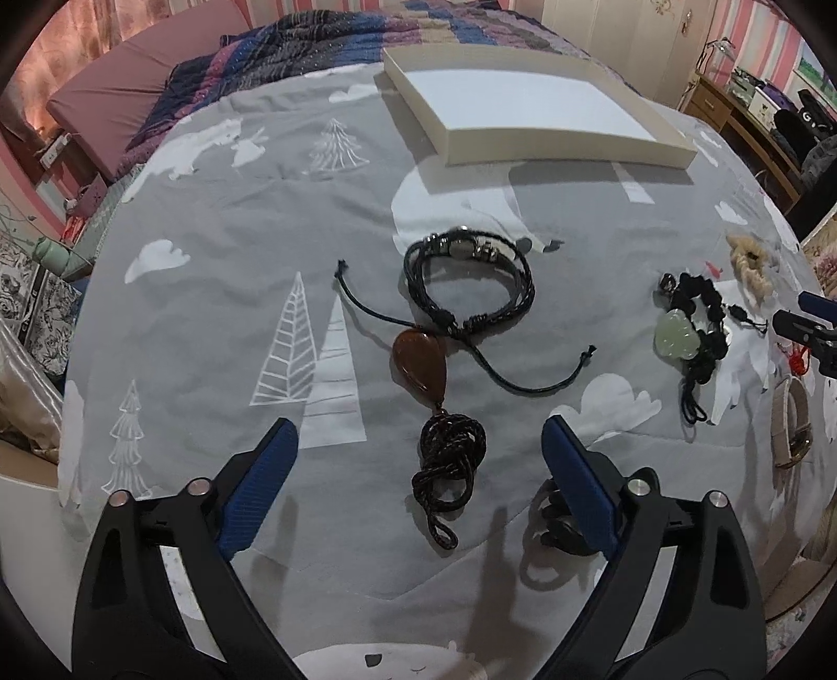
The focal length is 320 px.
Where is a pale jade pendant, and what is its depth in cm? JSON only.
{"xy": [675, 338], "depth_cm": 15.9}
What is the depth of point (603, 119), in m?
0.282
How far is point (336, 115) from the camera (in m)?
0.258
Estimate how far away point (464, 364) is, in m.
0.162
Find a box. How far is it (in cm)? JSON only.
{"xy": [484, 102], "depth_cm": 27.3}
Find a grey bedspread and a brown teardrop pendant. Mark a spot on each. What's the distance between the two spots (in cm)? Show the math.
Grey bedspread: pixel (216, 324), depth ≈ 16.8 cm
Brown teardrop pendant: pixel (417, 352), depth ≈ 15.6 cm
Offset across the image ≈ 12.2 cm
Depth offset = 16.8 - 15.6 = 1.2 cm
Distance = √(offset across the image² + depth offset²) = √(12.2² + 1.2²) = 12.3 cm
